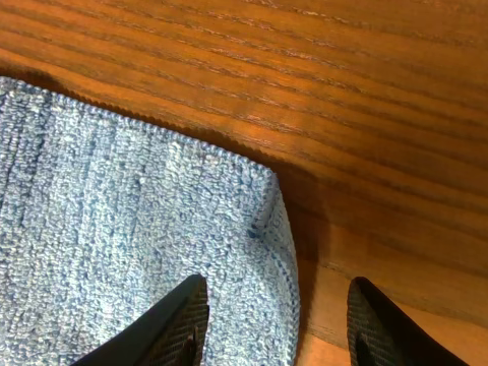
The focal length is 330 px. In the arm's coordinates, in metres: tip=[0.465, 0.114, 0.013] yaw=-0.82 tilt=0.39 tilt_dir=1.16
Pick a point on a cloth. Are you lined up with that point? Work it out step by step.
Cloth: pixel (109, 207)
Going straight down, the gripper lands at: (283, 283)
Gap right in the image ~ -0.067 m
Gap up in the image ~ 0.023 m
Image right, in the arm's axes = (cos(yaw), sin(yaw)) = (cos(-0.82), sin(-0.82)) = (0.682, -0.731)
Image up, in the arm's axes = (-sin(yaw), cos(yaw)) = (0.731, 0.682)
Move = gap right * image right + gap up * image up = -0.067 * (0.682, -0.731) + 0.023 * (0.731, 0.682) = (-0.029, 0.065) m
Goal = tip + move = (0.465, 0.114) + (-0.029, 0.065) = (0.436, 0.179) m
Length of the move = sqrt((-0.029)**2 + 0.065**2) = 0.071 m
Lined up (within 0.02 m)? 0.071 >= 0.02, so no
